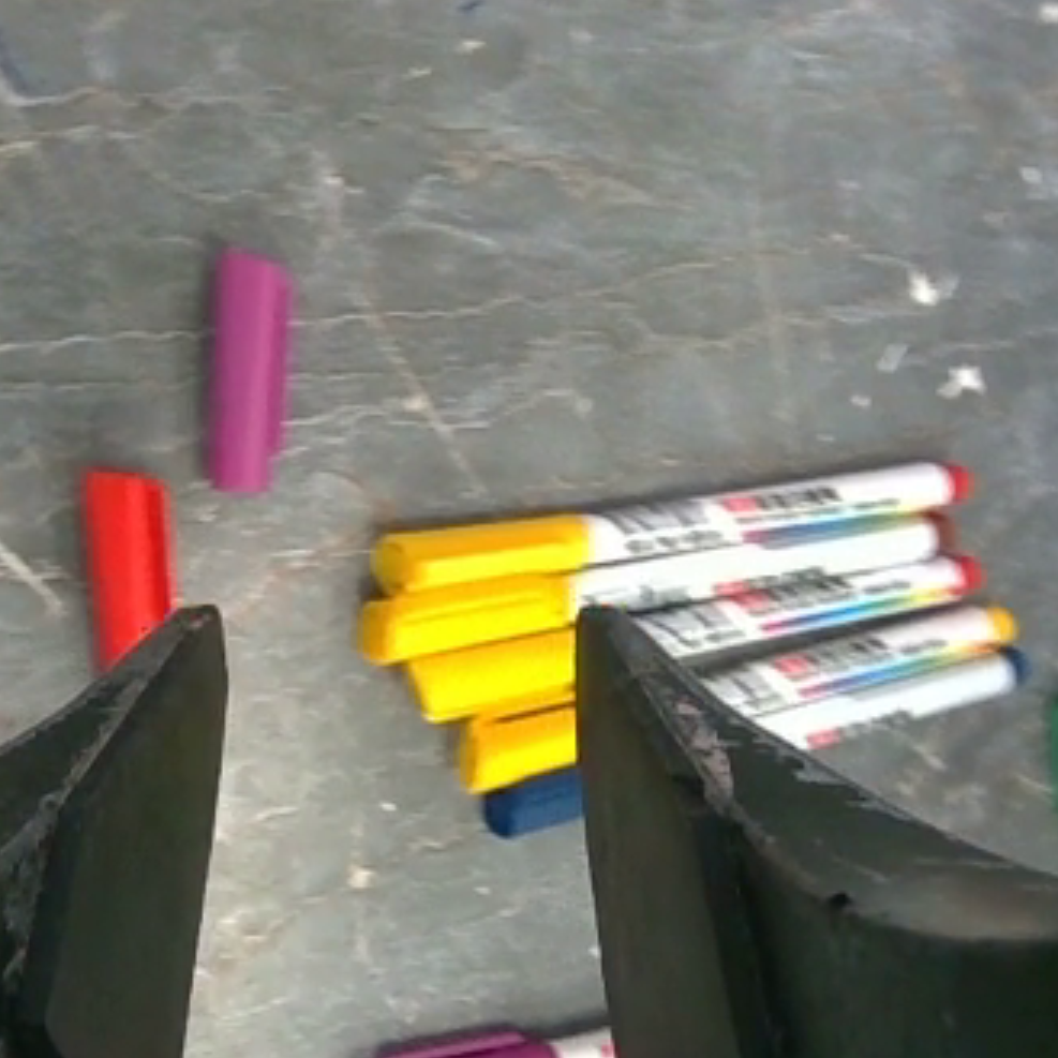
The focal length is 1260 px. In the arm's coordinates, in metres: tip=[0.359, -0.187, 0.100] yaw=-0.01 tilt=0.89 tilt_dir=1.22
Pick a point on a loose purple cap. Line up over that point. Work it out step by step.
Loose purple cap: at (246, 364)
Going straight down, the gripper lands at: (221, 551)
Offset right in the image: about 0.003 m
Offset up in the image: about 0.034 m
Image right, in the arm's axes = (cos(yaw), sin(yaw)) = (cos(-0.01), sin(-0.01)) = (1.000, -0.010)
Image up, in the arm's axes = (-sin(yaw), cos(yaw)) = (0.010, 1.000)
Move = offset right * image right + offset up * image up = 0.003 * (1.000, -0.010) + 0.034 * (0.010, 1.000) = (0.003, 0.034) m
Goal = tip + move = (0.359, -0.187) + (0.003, 0.034) = (0.362, -0.153) m
Distance to move = sqrt(0.003^2 + 0.034^2) = 0.034 m
Lined up already (within 0.02 m)? 0.034 >= 0.02, so no
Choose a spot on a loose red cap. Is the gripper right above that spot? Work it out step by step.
Loose red cap: at (127, 564)
Going straight down, the gripper lands at: (221, 551)
Offset right in the image: about -0.019 m
Offset up in the image: about 0.000 m
Image right, in the arm's axes = (cos(yaw), sin(yaw)) = (cos(-0.01), sin(-0.01)) = (1.000, -0.010)
Image up, in the arm's axes = (-sin(yaw), cos(yaw)) = (0.010, 1.000)
Move = offset right * image right + offset up * image up = -0.019 * (1.000, -0.010) + 0.000 * (0.010, 1.000) = (-0.019, 0.000) m
Goal = tip + move = (0.359, -0.187) + (-0.019, 0.000) = (0.340, -0.187) m
Distance to move = sqrt((-0.019)^2 + 0.000^2) = 0.019 m
Lined up (within 0.02 m)? 0.019 < 0.02, so yes
